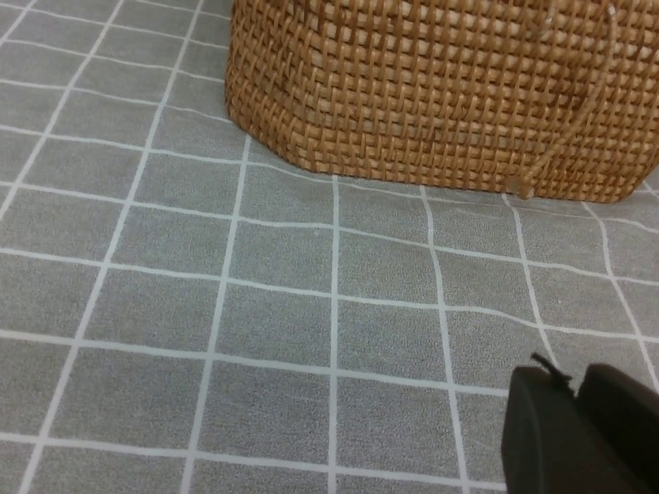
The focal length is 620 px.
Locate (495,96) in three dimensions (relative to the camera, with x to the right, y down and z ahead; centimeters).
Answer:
(8.1, -7.4, 30.6)

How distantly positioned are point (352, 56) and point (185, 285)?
0.130m

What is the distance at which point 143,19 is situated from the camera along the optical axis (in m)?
0.412

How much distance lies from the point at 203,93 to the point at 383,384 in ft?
0.691

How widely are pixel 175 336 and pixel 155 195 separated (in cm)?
8.4

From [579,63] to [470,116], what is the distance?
2.15 inches

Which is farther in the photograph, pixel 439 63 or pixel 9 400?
pixel 439 63

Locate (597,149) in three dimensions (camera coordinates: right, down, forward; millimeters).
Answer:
(144, -52, 335)

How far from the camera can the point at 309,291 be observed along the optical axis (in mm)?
274

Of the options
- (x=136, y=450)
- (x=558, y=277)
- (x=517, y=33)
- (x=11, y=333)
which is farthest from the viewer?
(x=558, y=277)

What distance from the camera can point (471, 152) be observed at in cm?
32.9

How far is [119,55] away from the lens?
0.376m

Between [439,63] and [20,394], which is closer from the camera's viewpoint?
[20,394]

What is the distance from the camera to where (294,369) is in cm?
24.4

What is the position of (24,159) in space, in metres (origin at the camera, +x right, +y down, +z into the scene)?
(-0.146, -0.042, 0.298)

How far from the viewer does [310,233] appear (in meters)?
0.300

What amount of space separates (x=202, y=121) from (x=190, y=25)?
0.111 m

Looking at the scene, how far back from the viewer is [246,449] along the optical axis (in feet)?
0.713

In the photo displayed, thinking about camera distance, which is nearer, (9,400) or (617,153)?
(9,400)

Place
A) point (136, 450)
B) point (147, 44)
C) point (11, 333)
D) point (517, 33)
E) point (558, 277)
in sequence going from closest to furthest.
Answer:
point (136, 450), point (11, 333), point (517, 33), point (558, 277), point (147, 44)

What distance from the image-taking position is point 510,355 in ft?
0.889

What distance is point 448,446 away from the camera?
0.768ft

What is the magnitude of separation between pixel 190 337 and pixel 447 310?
115mm
